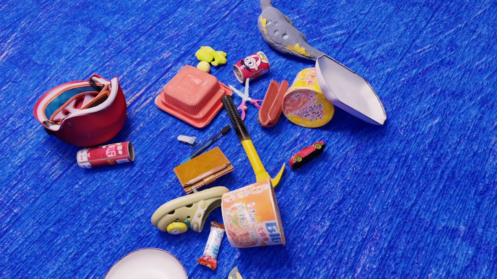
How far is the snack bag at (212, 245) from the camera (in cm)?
80.3
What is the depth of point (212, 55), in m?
1.099
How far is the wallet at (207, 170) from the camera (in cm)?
88.3
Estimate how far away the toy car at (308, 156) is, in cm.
89.9
